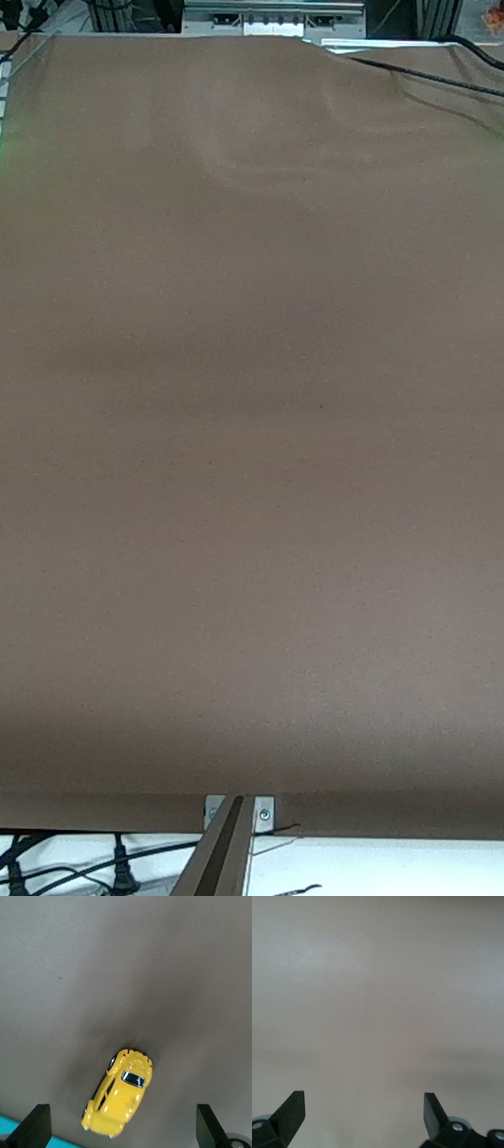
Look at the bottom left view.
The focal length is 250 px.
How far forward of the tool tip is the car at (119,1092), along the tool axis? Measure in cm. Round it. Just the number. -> 9
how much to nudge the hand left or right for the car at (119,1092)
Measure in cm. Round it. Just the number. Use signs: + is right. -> -1
